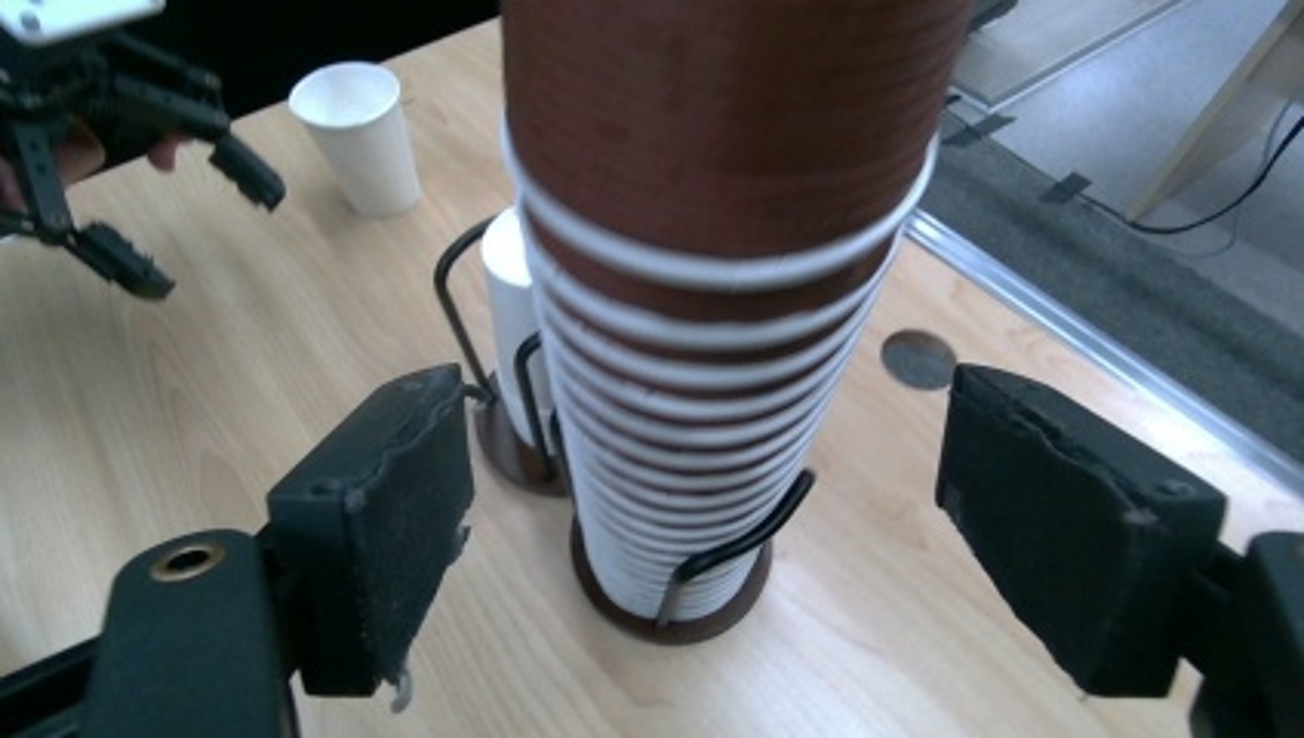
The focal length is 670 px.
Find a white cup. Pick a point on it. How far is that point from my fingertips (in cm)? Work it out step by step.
Where the fingertips would meet: pixel (702, 420), depth ≈ 11.2 cm
White cup: pixel (345, 96), depth ≈ 48.7 cm
Forward = object depth - fingertip depth = 48.7 - 11.2 = 37.5 cm
Right of the fingertips ≈ -23.1 cm
Down from the fingertips ≈ -21.0 cm
Total distance = sqrt(forward^2 + right^2 + down^2) = sqrt(37.5^2 + (-23.1)^2 + (-21.0)^2) = 48.8 cm
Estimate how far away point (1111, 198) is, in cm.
149.3
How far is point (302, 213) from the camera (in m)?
0.52
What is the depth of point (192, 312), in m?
0.46
